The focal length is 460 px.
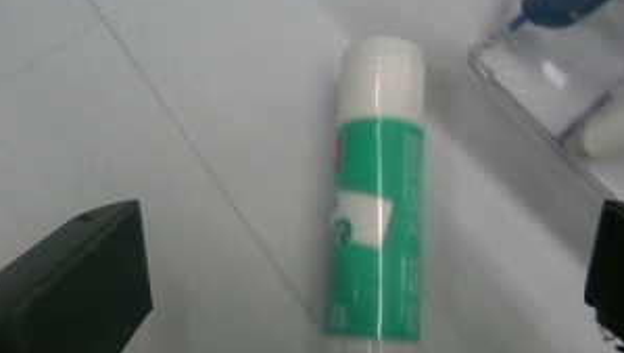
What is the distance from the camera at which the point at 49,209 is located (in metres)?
0.150

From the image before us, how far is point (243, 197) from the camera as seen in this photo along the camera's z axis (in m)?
0.145

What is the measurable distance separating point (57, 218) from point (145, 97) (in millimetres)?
49

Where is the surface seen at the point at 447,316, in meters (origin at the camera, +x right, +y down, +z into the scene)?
(0.039, 0.040, 0.128)

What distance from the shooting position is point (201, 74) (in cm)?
16.1

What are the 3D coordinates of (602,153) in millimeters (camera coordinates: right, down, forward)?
(83, -7, 126)

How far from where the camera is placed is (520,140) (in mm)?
142

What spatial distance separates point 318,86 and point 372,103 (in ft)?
0.120

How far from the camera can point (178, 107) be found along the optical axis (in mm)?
157

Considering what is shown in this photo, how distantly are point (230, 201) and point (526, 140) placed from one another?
0.096 meters

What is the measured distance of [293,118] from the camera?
0.498ft

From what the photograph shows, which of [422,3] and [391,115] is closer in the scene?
[391,115]

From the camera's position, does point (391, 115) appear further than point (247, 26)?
No

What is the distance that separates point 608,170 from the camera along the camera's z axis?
136 mm

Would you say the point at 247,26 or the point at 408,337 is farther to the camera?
the point at 247,26

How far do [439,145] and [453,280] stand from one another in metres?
0.043

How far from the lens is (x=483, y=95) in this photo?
0.148 m

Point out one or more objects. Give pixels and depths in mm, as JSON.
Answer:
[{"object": "green-and-white glue stick", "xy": [376, 222], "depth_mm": 113}]
